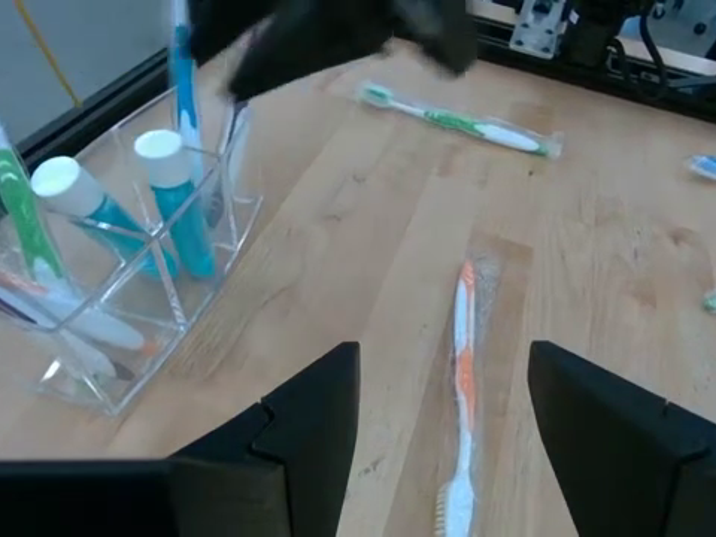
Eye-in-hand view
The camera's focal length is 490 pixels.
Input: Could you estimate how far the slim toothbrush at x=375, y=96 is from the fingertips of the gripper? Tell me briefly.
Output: approx 40.7 cm
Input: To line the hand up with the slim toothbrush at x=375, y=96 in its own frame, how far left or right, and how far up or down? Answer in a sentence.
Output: Move the gripper 3.3 cm to the left and 5.7 cm up.
